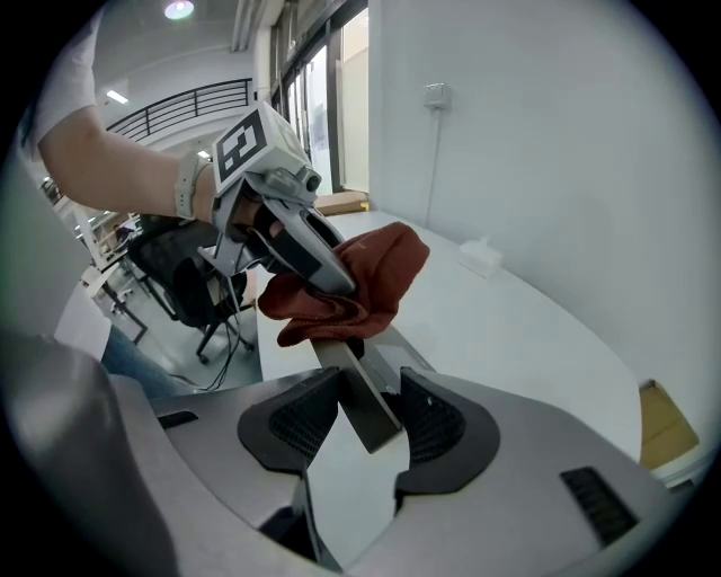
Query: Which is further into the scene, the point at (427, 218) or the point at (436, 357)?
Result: The point at (427, 218).
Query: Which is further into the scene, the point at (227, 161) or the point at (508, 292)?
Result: The point at (508, 292).
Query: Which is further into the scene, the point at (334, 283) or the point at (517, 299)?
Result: The point at (517, 299).
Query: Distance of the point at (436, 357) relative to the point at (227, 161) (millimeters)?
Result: 321 millimetres.
